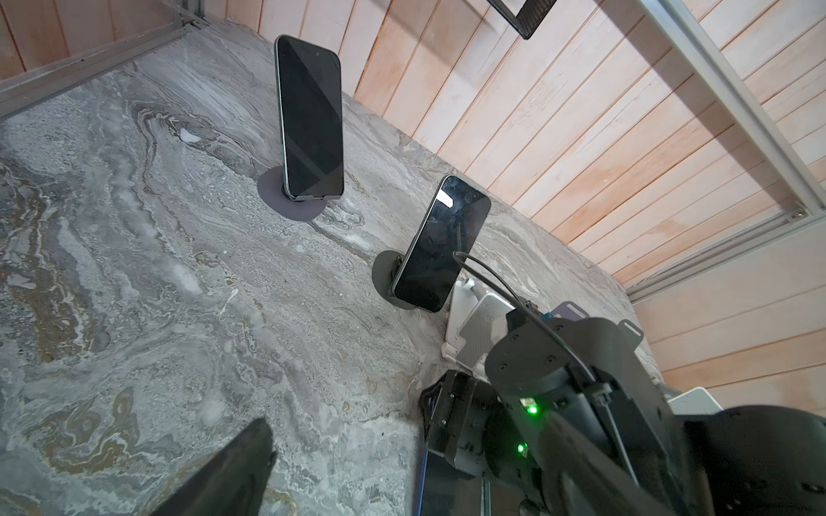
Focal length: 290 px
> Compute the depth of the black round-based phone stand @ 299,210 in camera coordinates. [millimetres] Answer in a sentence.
The black round-based phone stand @ 299,210 is at a depth of 371 millimeters.
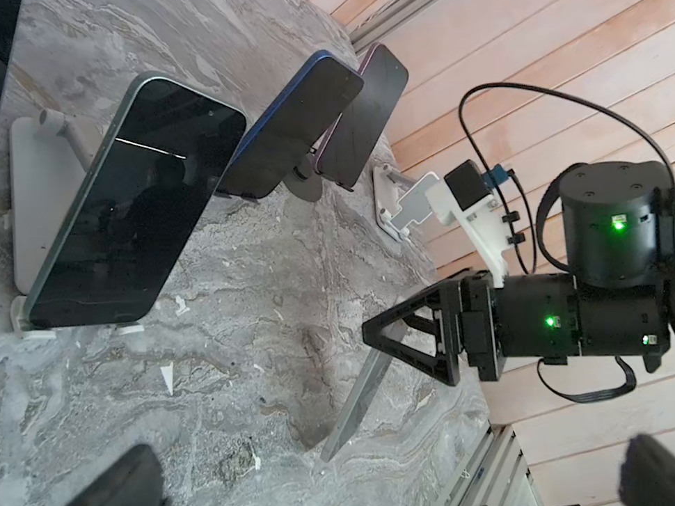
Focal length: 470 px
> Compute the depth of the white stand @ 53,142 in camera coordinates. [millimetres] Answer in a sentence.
The white stand @ 53,142 is at a depth of 304 millimeters.
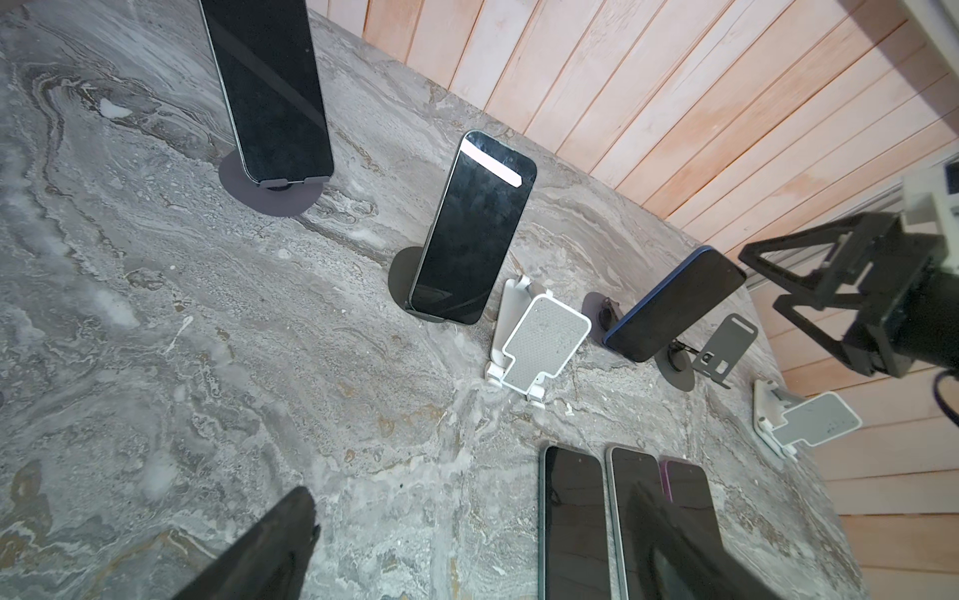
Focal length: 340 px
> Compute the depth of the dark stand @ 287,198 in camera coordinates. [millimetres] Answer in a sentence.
The dark stand @ 287,198 is at a depth of 325 millimeters.
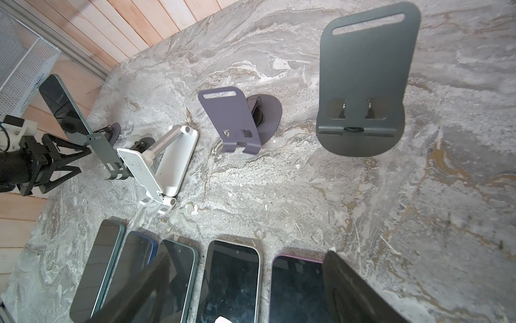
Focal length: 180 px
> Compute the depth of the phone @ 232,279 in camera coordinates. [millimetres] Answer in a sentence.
The phone @ 232,279 is at a depth of 193 millimeters.
